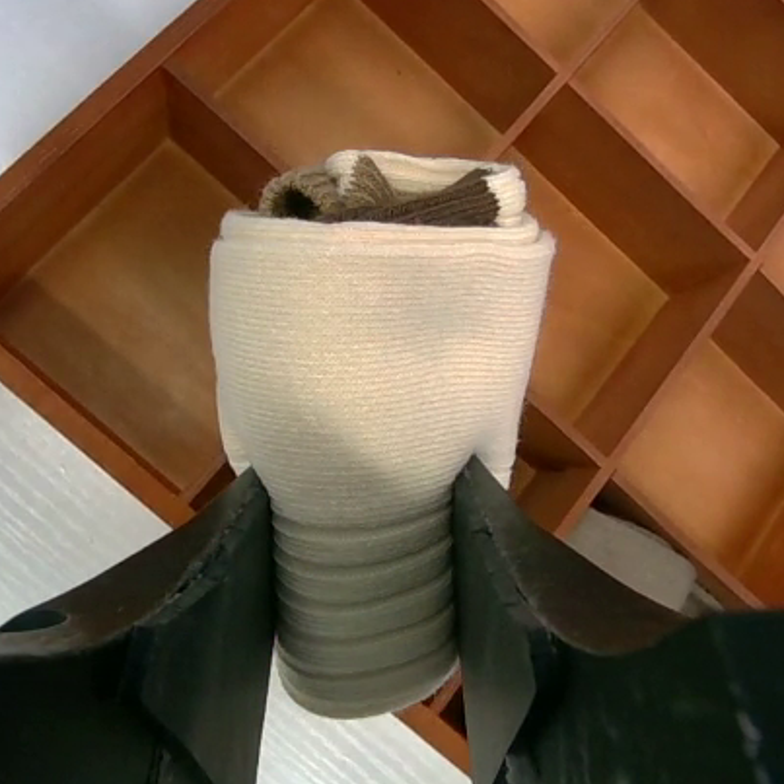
1. To end up at the pale sock at pixel (627,553), does the rolled sock at pixel (380,327) have to move farther from the camera or closer to it?
Farther.
2. For a robot that picked up the orange tray at pixel (703,98), which way would it carry it to reach the rolled sock at pixel (380,327), left or right in the frame?
Left.
3. From the camera's view, compared with the pale sock at pixel (627,553), is the rolled sock at pixel (380,327) right or left?
Left.
4. if the fingers only open to 70 mm, is the rolled sock at pixel (380,327) narrow enough for them? Write 1 for yes and 0 for no.
1
